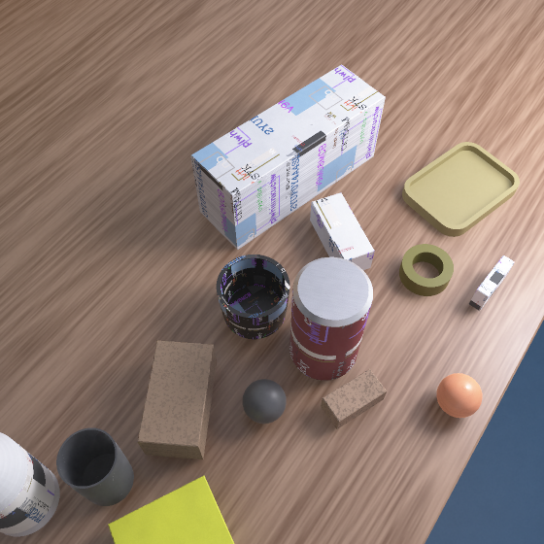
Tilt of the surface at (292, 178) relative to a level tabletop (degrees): 90 deg
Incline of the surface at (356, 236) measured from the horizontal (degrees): 0 deg
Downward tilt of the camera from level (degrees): 58 deg
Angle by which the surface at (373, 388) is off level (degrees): 0 deg
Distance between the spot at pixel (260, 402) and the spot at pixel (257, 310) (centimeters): 11 centimetres
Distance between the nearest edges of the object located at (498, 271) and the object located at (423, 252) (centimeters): 3 centimetres
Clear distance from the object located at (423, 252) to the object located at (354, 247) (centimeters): 3 centimetres
